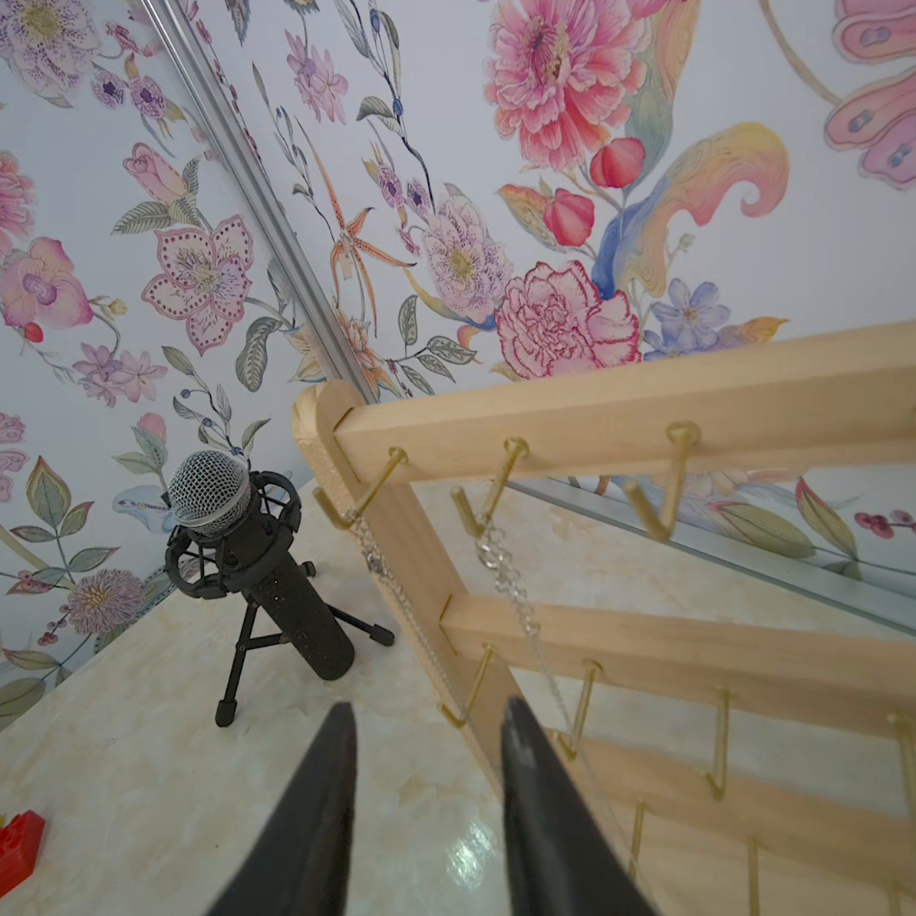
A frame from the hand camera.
If the gold-hooked wooden jewelry display stand seen at (835, 391) were picked up and set down at the tripod seen at (374, 630), it would have traveled across the image to the left.
Vertical direction of the gold-hooked wooden jewelry display stand seen at (835, 391) from the tripod seen at (374, 630) in the frame: up
the gold-hooked wooden jewelry display stand seen at (835, 391) is the destination; in depth from the camera, the tripod seen at (374, 630) goes closer
